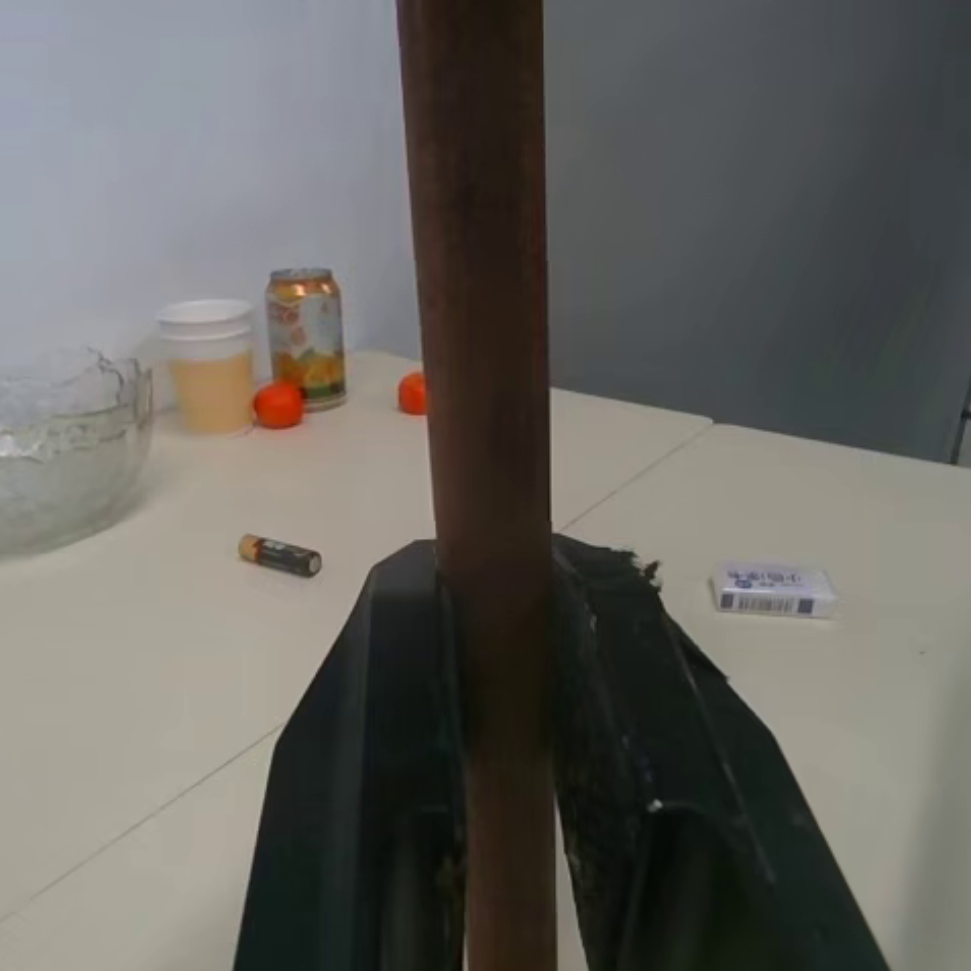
Along its longest axis, how long is the small white box at (772, 591)?
a: 0.054 m
b: 0.028 m
c: 0.107 m
a
Depth reading at the rod at (473, 408)?
a: 0.147 m
b: 0.075 m
b
